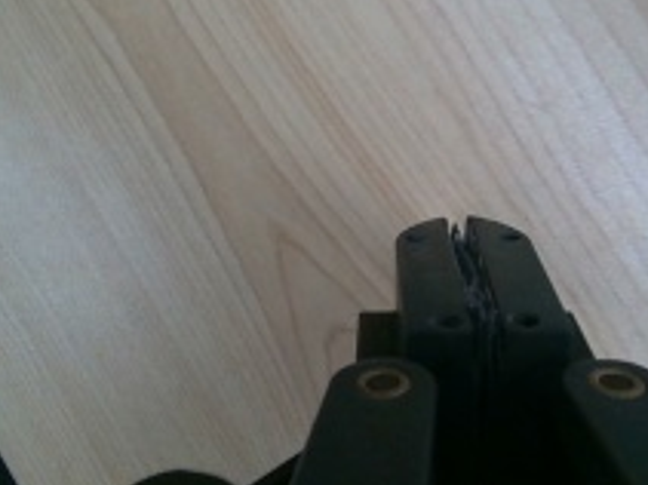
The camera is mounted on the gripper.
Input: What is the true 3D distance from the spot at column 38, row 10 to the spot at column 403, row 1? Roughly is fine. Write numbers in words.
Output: Ten centimetres.
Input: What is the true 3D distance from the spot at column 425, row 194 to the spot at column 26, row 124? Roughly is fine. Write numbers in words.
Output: Eleven centimetres.
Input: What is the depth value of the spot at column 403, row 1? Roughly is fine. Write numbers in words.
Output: Seventeen centimetres.
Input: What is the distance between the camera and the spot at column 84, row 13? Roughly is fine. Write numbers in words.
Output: Nineteen centimetres.
